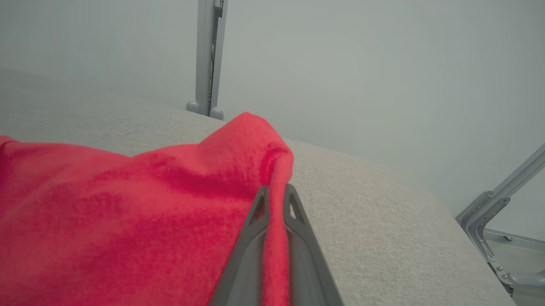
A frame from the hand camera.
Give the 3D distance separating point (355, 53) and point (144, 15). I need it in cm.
~52.6 cm

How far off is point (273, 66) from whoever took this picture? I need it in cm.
~58.4 cm

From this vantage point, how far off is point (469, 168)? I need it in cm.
~67.6 cm

